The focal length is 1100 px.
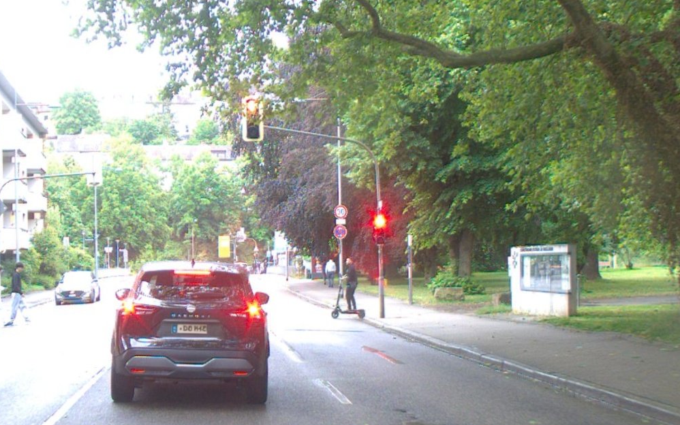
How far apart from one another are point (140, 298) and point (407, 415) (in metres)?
3.17

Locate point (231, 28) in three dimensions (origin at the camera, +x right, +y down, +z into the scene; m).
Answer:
(-2.36, -3.80, 23.91)

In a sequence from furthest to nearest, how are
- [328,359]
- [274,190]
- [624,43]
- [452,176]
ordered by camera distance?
[274,190] > [452,176] > [624,43] > [328,359]

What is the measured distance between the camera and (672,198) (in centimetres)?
2200

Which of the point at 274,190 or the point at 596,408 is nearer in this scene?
the point at 596,408

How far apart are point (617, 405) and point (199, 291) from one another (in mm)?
5173

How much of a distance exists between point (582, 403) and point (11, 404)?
6.82 metres

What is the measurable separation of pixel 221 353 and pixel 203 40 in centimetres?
1216

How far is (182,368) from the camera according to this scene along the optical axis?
38.8 ft

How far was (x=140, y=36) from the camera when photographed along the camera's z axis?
2217 centimetres

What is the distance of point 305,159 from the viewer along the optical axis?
2395 inches

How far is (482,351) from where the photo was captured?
807 inches

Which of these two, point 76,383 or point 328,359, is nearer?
point 76,383

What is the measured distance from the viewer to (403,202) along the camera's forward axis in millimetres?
56492

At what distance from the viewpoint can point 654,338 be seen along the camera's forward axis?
20.5 meters

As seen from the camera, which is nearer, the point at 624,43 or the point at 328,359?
the point at 328,359

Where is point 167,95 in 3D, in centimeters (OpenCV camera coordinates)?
(-361, -234, 2300)

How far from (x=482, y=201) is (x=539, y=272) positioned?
51.1 ft

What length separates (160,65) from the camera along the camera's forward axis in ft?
74.5

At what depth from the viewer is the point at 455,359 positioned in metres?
20.3

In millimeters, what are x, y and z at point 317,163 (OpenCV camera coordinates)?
(-1245, -2571, 61343)

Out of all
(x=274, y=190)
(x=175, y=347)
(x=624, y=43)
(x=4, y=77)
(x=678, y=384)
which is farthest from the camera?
(x=274, y=190)

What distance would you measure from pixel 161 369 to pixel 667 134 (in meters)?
12.5
